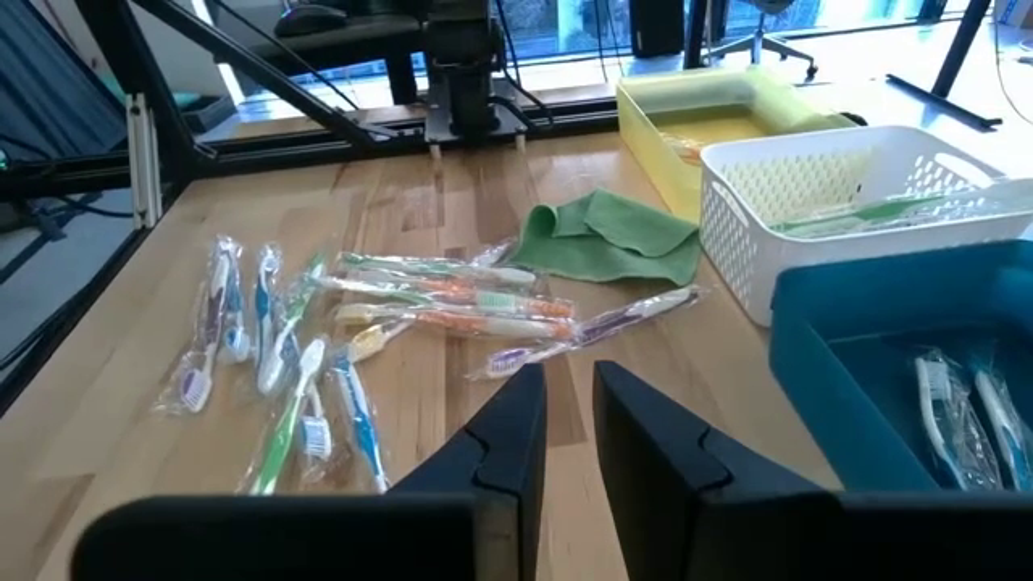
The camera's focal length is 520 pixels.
(1) In the real world, how long is the green cloth @ (601,239) (millimeters)? Number only.
Solution: 156
(2) Which sits closer to the camera, the blue bin @ (865,312) or the white basket @ (777,176), in this frame?
Solution: blue bin
